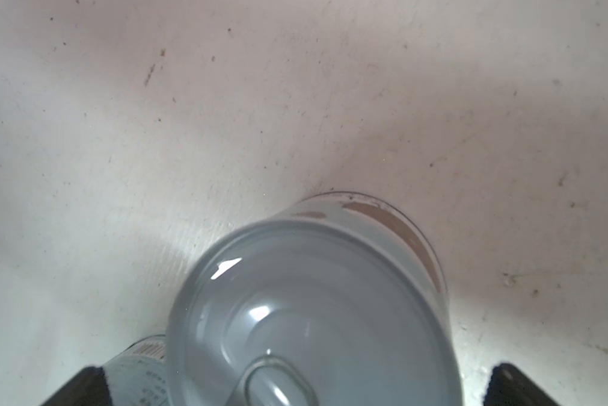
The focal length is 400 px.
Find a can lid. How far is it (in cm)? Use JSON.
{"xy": [314, 382], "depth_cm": 10.3}
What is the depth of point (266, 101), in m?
0.166
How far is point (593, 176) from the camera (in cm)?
13.1
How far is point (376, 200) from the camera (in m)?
0.153
